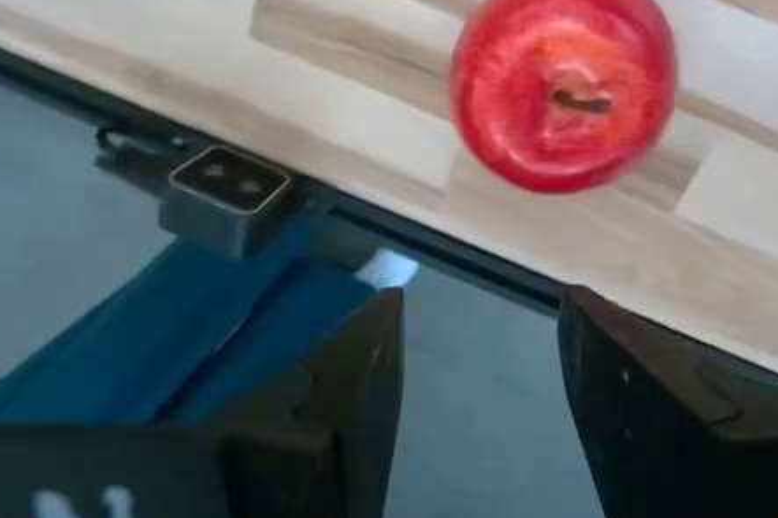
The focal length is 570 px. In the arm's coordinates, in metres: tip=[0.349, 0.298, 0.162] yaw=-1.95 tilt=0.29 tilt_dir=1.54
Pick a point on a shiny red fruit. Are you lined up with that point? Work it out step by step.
Shiny red fruit: pixel (564, 76)
Going straight down, the gripper lands at: (535, 152)
Error right in the image ≈ 0.006 m
Error up in the image ≈ 0.025 m
Image right, in the arm's axes = (cos(yaw), sin(yaw)) = (cos(-1.95), sin(-1.95)) = (-0.370, -0.929)
Image up, in the arm's axes = (-sin(yaw), cos(yaw)) = (0.929, -0.370)
Move = error right · image right + error up · image up = 0.006 · (-0.370, -0.929) + 0.025 · (0.929, -0.370) = (0.021, -0.015) m
Target = tip + move = (0.349, 0.298) + (0.021, -0.015) = (0.370, 0.283) m
Distance to move = √(0.021² + (-0.015)²) = 0.026 m
Lined up (within 0.02 m)? 0.026 ≥ 0.02, so no
